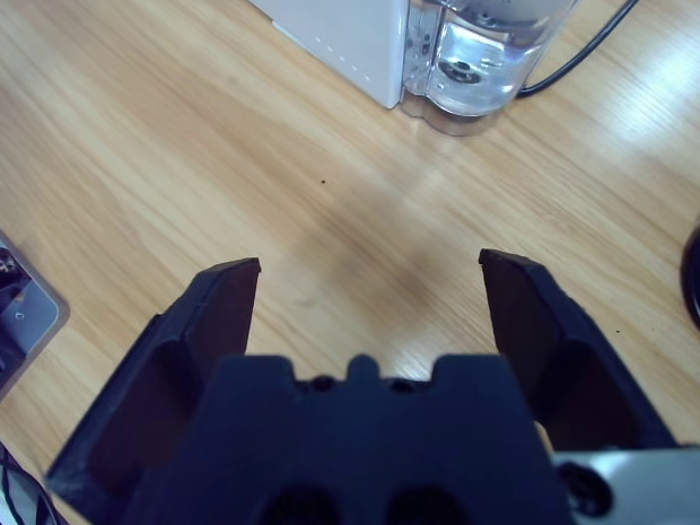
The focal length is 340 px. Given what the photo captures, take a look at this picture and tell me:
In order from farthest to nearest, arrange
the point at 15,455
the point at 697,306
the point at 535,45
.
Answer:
1. the point at 15,455
2. the point at 697,306
3. the point at 535,45

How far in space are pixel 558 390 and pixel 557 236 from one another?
19.1cm

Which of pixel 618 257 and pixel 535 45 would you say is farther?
pixel 618 257

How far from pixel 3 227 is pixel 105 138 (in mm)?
108

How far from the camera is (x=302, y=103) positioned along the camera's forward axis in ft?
0.878

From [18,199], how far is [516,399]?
0.374 metres

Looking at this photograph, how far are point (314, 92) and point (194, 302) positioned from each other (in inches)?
9.12

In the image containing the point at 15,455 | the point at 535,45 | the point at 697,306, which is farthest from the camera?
the point at 15,455

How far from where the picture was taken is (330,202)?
0.252 meters

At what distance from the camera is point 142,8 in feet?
0.971

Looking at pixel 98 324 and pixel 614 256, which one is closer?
pixel 614 256

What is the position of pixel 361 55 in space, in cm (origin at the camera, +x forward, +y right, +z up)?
(22.7, 0.8, 13.6)

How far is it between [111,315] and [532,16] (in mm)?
314

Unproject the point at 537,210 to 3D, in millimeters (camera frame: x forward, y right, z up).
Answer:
(238, 135, 37)

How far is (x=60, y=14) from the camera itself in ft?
0.996

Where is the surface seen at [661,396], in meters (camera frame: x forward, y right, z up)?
(0.209, 0.208, -0.090)

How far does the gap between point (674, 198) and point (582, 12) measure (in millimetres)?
163

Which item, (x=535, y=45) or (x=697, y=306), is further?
(x=697, y=306)

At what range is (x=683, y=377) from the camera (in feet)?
0.689

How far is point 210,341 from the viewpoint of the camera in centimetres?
8.8

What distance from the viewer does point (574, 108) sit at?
24.9 cm

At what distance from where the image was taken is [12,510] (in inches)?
8.77

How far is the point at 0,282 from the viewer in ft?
0.770
